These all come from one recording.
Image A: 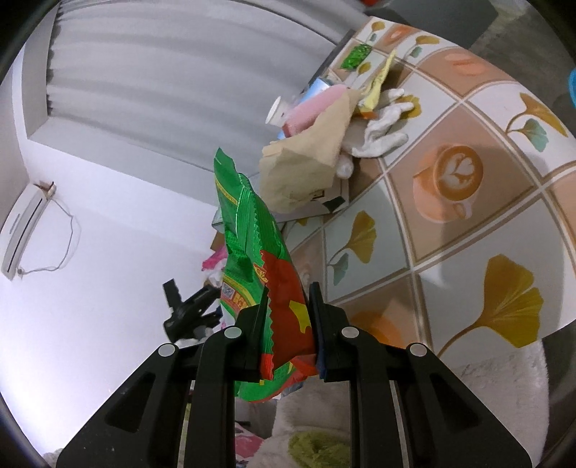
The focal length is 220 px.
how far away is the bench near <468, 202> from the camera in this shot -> about 12 cm
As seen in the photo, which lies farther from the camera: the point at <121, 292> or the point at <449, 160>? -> the point at <121, 292>
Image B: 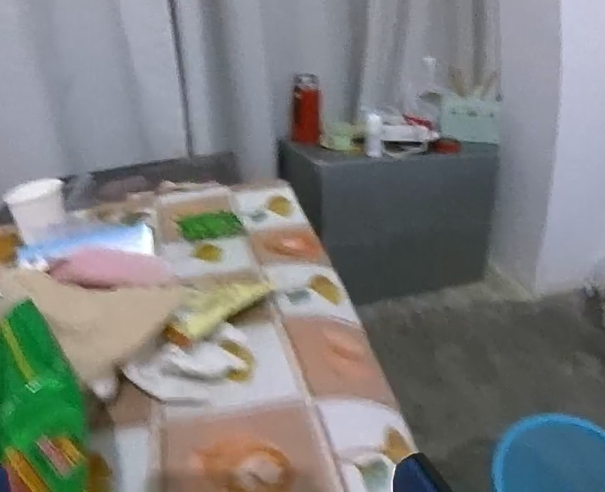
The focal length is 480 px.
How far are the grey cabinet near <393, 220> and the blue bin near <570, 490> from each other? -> about 76 cm
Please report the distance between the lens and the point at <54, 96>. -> about 108 cm
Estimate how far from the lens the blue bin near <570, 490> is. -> about 61 cm
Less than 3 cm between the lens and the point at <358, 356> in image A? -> no
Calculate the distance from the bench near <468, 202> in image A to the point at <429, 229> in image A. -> about 4 cm
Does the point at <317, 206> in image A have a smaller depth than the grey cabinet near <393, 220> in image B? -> yes
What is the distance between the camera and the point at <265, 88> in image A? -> about 98 cm
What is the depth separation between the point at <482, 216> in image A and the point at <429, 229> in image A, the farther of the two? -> about 4 cm
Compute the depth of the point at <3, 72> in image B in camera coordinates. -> about 99 cm
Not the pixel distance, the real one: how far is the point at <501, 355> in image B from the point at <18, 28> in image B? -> about 146 cm
